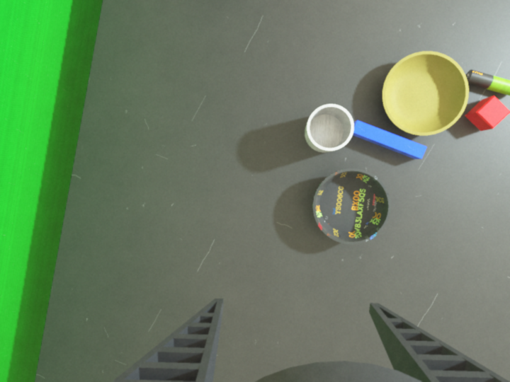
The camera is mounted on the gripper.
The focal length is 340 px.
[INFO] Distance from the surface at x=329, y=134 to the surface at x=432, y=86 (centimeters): 12 centimetres
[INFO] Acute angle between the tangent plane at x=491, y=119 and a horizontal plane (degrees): 1°
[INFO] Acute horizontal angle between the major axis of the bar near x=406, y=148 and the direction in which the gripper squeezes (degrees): 20°
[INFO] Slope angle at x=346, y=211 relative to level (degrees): 0°
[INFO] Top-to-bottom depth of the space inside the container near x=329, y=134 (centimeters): 5 centimetres
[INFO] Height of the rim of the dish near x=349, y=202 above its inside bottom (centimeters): 2 centimetres
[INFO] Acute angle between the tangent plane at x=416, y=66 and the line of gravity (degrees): 50°
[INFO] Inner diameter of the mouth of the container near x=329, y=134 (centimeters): 4 centimetres
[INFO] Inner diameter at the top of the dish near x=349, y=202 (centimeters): 8 centimetres
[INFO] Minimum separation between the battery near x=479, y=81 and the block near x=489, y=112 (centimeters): 1 centimetre
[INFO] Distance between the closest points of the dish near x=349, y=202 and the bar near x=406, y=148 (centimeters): 4 centimetres
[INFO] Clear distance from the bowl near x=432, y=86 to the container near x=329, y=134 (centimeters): 4 centimetres
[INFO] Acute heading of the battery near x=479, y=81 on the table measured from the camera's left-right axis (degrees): 17°
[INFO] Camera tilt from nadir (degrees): 6°
